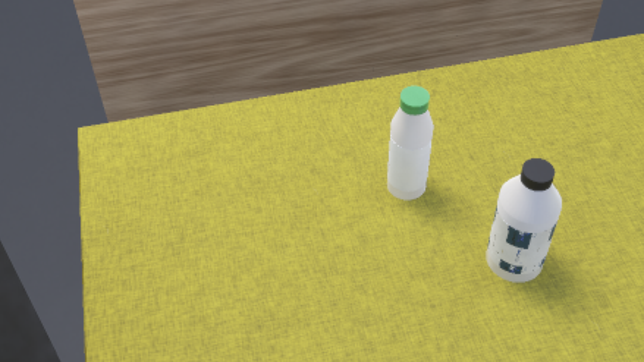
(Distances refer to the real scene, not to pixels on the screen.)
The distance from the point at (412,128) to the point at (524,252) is 16.6 cm.
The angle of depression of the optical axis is 50 deg.
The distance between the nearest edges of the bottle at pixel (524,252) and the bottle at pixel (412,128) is 9.5 cm.
